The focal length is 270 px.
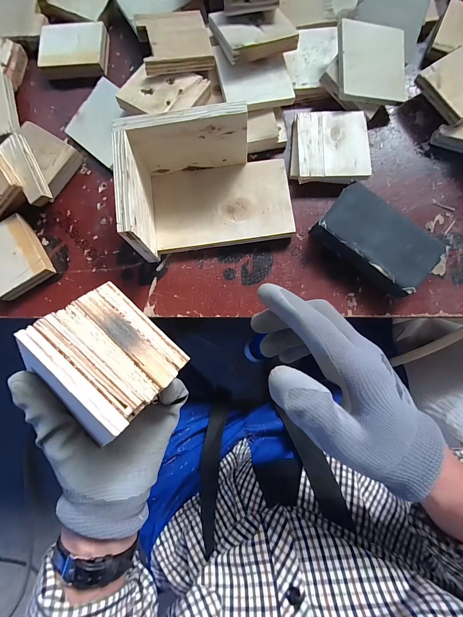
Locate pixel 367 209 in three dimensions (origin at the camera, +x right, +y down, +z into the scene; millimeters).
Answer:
(161, -117, 324)

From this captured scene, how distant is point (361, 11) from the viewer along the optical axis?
0.36 m

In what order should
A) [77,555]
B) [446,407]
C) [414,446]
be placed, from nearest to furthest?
[414,446]
[77,555]
[446,407]

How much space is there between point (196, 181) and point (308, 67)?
216mm

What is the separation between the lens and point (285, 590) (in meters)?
0.24

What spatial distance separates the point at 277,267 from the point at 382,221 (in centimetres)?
13.3

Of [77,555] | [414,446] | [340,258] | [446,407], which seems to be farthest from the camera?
[446,407]

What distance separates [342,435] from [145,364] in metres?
0.14

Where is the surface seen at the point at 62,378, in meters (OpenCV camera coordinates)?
(-0.105, 0.043, 0.170)

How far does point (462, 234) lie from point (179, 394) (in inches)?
15.80

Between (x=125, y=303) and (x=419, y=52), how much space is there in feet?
1.75

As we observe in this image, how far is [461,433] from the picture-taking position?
0.34 meters

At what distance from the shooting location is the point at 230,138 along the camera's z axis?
0.31 metres

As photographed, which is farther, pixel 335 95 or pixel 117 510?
pixel 335 95

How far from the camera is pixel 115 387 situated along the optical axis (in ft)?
0.60

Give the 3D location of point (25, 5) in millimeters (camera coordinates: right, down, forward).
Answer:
(-297, -436, 395)

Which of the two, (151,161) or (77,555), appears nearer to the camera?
(77,555)

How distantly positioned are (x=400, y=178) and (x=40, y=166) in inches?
18.58

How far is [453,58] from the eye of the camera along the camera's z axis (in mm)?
345

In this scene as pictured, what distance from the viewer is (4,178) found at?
1.087ft

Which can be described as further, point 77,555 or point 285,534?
point 285,534

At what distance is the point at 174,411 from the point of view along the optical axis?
0.28 metres

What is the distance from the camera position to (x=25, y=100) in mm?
396
